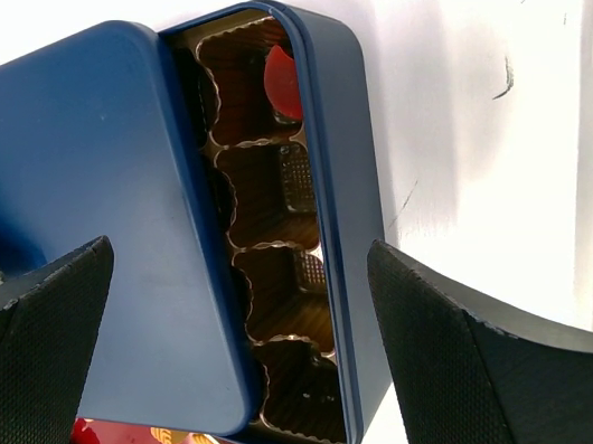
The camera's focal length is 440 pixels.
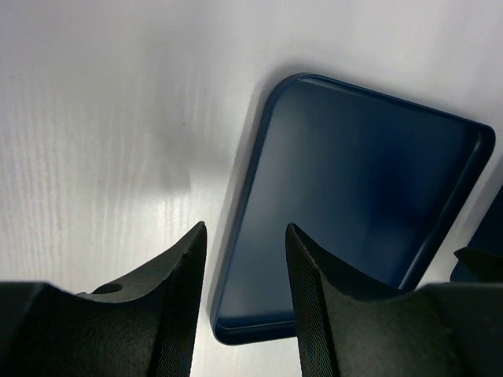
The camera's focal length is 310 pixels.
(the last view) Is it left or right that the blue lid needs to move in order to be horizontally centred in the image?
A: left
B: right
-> A
